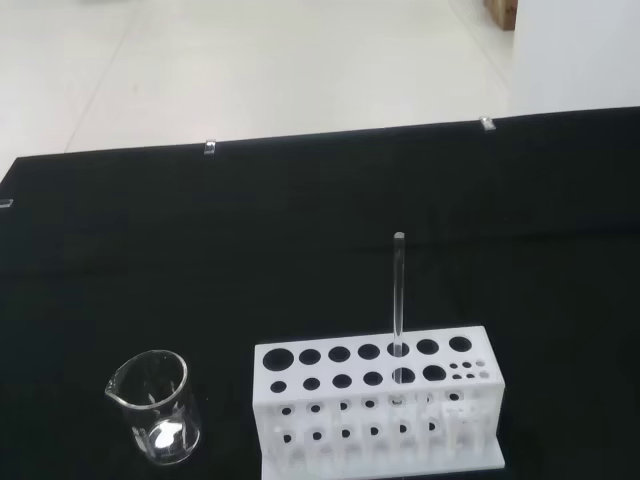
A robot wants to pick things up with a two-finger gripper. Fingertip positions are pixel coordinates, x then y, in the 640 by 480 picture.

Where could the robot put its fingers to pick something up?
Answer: [[105, 419], [198, 379]]

